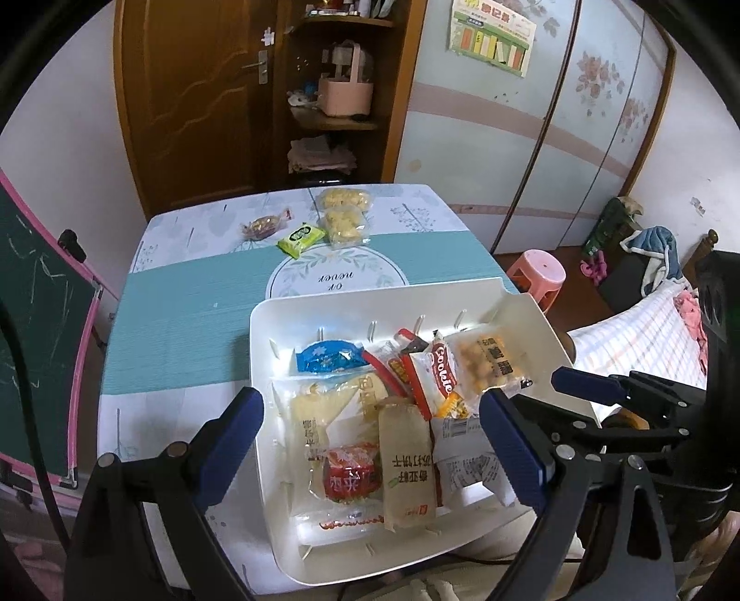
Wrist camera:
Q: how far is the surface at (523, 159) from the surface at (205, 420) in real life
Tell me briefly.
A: Looks like 1523 mm.
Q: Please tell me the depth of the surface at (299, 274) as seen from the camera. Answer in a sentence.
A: Its depth is about 405 mm.
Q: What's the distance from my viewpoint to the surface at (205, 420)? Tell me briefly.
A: 257 mm, roughly.
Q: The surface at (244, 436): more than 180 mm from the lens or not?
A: no
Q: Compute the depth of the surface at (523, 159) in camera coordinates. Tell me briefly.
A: About 1087 mm.
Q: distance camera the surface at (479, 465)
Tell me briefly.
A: 200 mm, roughly.
